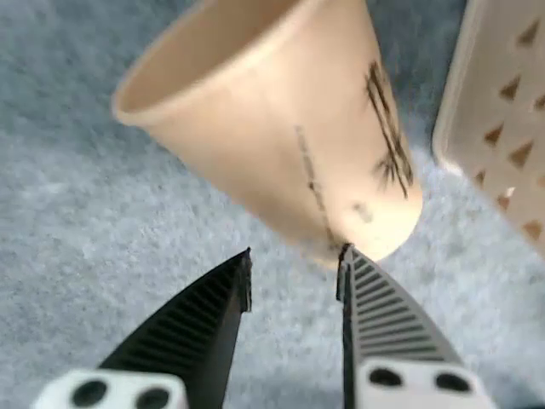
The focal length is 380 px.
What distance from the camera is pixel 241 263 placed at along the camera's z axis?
4.95 inches

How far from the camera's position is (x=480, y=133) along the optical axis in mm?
133

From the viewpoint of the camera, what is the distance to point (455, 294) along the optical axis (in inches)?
7.96

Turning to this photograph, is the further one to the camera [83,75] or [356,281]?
[83,75]

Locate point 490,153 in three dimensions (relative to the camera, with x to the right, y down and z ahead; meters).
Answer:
(0.072, -0.017, 0.128)

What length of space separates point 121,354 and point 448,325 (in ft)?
0.620

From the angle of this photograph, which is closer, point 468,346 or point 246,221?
point 246,221

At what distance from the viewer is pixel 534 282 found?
198mm

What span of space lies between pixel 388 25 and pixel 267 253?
0.359 feet

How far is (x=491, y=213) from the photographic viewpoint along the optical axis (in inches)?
6.91

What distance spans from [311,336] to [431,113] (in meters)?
0.136

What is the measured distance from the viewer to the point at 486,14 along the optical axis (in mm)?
129

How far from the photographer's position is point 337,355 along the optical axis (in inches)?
9.01

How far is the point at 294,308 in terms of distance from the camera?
0.208m

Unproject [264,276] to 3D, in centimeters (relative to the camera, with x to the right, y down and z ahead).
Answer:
(-0.4, 3.7, 19.4)

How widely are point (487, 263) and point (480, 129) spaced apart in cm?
8.8

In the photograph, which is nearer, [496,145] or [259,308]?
[496,145]

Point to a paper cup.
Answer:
(281, 129)
